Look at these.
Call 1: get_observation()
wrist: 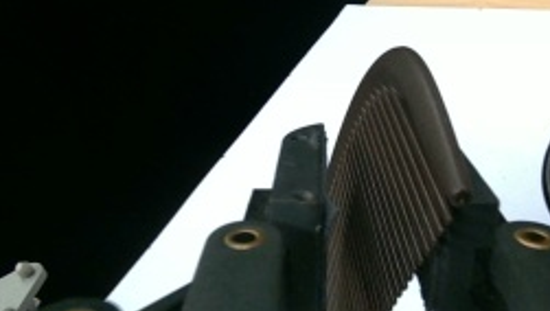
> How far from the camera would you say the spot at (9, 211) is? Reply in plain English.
Looks like 1.108 m.
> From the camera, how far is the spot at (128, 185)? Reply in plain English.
Somewhere near 1.234 m.
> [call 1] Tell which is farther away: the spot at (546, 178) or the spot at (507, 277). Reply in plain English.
That's the spot at (546, 178).
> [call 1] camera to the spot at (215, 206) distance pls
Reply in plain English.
0.501 m from the camera.
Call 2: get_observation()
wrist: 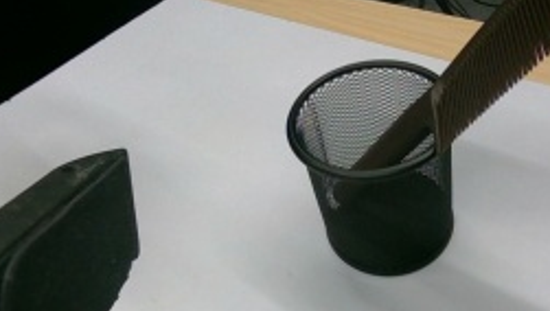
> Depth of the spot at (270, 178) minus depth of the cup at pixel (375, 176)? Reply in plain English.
About 0.151 m further away.
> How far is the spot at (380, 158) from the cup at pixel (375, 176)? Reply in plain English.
Approximately 0.048 m.
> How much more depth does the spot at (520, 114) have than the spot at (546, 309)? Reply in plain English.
Estimated 0.095 m.
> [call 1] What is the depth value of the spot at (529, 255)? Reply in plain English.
Estimated at 0.063 m.
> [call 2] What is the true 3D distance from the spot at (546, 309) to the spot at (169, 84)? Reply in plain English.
Around 0.382 m, point to point.
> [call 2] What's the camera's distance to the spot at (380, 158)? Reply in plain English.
0.261 m or so.
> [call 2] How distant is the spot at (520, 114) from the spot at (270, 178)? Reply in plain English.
About 0.195 m.
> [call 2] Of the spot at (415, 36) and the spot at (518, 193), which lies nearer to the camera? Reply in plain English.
Should be the spot at (518, 193).
